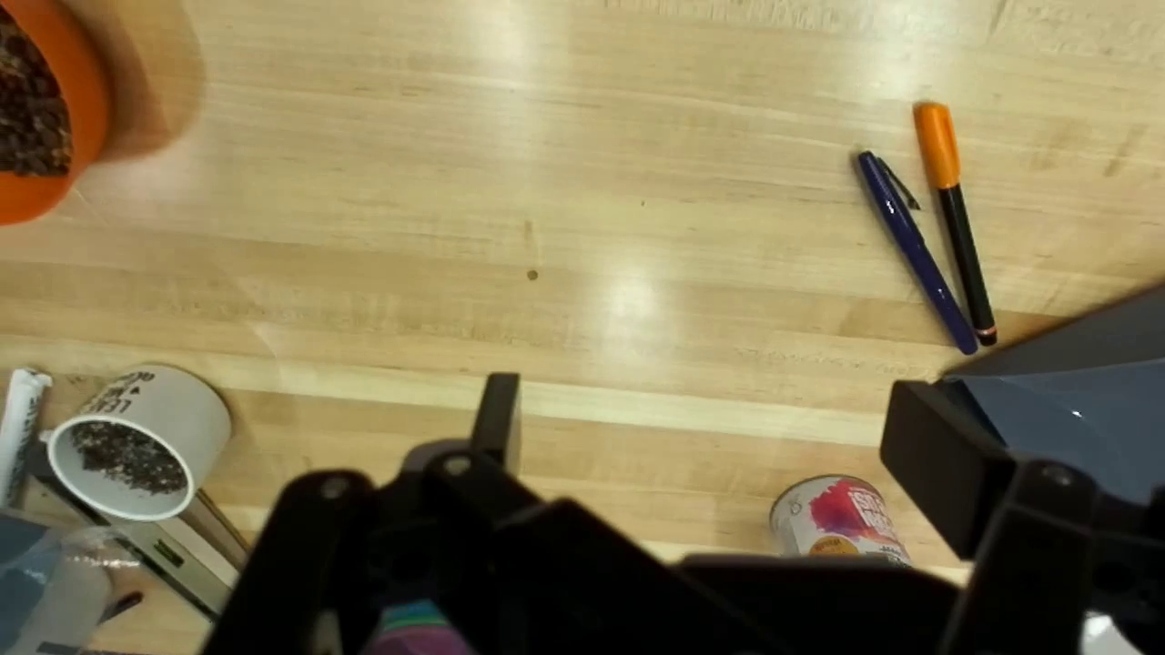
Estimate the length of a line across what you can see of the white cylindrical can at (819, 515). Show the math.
Physical size ≈ 7.4 cm
Endpoints: (769, 512), (891, 520)
Size in pixels = √((891 − 769)² + (520 − 512)²) = 122 px
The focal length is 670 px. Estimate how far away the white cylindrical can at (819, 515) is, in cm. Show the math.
Distance from the camera = focal length × physical size ÷ size in pixels = 670 × 7.4 ÷ 122 = 40.6 cm
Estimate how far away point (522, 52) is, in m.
0.305
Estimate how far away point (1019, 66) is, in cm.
30.2
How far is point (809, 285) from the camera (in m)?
0.362
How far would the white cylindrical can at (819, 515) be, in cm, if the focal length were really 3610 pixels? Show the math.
Distance from the camera = focal length × physical size ÷ size in pixels = 3610 × 7.4 ÷ 122 = 219.0 cm
